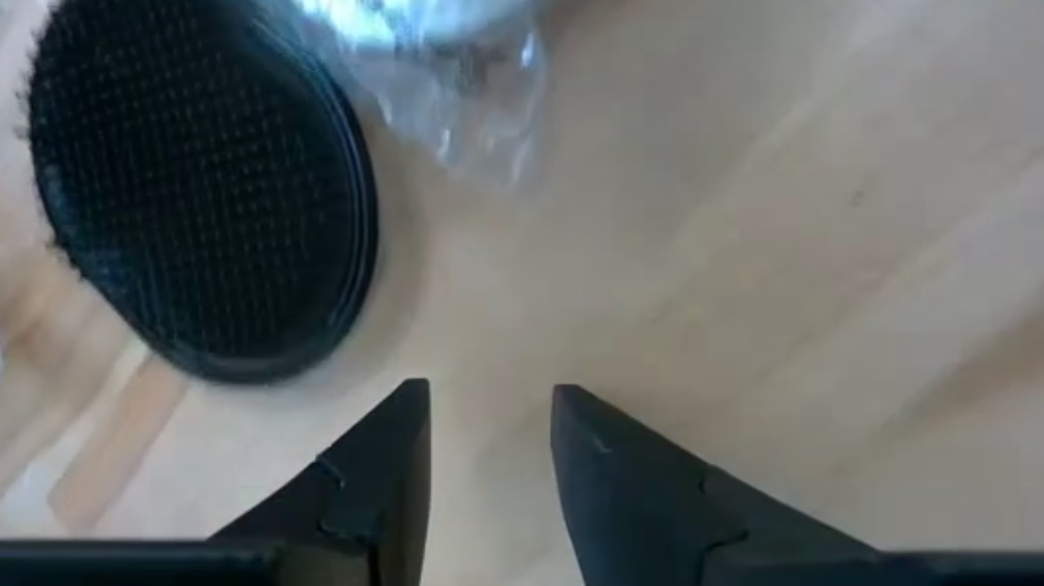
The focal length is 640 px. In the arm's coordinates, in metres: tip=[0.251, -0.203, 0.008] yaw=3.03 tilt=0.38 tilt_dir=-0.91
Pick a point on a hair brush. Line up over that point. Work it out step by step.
Hair brush: at (204, 169)
Going straight down, the gripper lands at: (493, 406)
Offset right in the image ~ -0.059 m
Offset up in the image ~ 0.045 m
Image right, in the arm's axes = (cos(yaw), sin(yaw)) = (cos(3.03), sin(3.03)) = (-0.994, 0.111)
Image up, in the arm's axes = (-sin(yaw), cos(yaw)) = (-0.111, -0.994)
Move = offset right * image right + offset up * image up = -0.059 * (-0.994, 0.111) + 0.045 * (-0.111, -0.994) = (0.054, -0.051) m
Target = tip + move = (0.251, -0.203) + (0.054, -0.051) = (0.305, -0.254) m
Length of the move = sqrt(0.054**2 + (-0.051)**2) = 0.074 m
Lined up to begin with (within 0.02 m)? 0.074 >= 0.02, so no
